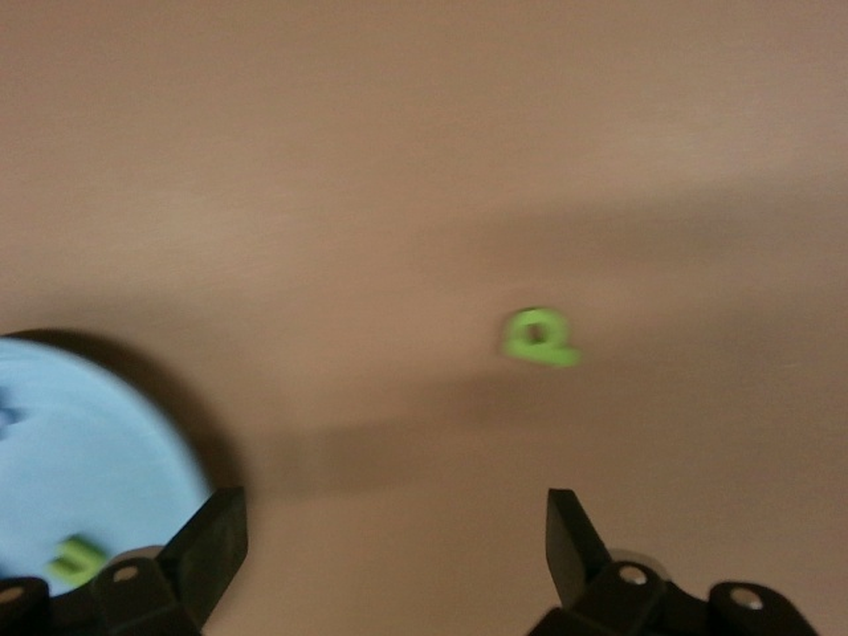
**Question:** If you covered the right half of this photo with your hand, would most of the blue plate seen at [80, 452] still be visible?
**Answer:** yes

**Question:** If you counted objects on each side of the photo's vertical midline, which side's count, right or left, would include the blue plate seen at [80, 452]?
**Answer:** left

